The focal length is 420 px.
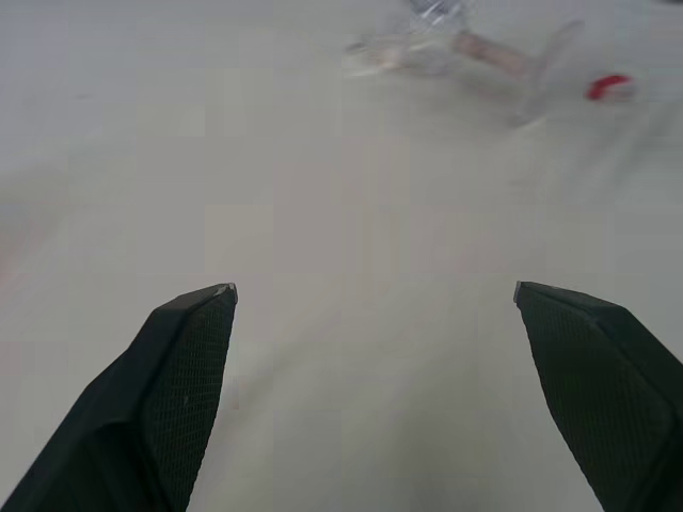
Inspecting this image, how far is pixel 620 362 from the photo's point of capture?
66 millimetres

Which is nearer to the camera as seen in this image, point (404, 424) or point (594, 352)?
point (594, 352)

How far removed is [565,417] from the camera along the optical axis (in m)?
0.082

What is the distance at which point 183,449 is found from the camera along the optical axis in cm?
6.9

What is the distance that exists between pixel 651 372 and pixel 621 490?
0.066ft

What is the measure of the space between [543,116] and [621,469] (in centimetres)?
29.8

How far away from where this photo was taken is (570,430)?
0.264 feet

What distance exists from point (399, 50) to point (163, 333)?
37.1 centimetres

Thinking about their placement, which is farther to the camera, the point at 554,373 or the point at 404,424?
the point at 404,424

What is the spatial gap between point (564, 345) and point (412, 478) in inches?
2.24

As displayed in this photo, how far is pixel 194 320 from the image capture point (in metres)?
0.077

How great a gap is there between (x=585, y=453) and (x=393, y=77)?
32.2cm

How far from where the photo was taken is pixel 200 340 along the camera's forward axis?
0.257ft

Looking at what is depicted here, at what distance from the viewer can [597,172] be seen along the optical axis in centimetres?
26.4

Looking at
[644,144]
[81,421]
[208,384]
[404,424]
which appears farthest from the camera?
[644,144]

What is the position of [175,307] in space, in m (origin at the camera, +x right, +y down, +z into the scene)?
(-0.031, 0.009, 0.078)

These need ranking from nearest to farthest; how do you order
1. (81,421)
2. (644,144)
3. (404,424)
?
(81,421)
(404,424)
(644,144)

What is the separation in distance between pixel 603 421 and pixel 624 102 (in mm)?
348

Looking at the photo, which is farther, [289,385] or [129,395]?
[289,385]

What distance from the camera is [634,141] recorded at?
292 millimetres

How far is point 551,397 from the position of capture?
0.288 feet

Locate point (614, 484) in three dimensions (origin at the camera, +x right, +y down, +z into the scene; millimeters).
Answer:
(44, 37, 68)

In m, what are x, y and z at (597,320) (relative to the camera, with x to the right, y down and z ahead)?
(0.045, 0.011, 0.073)
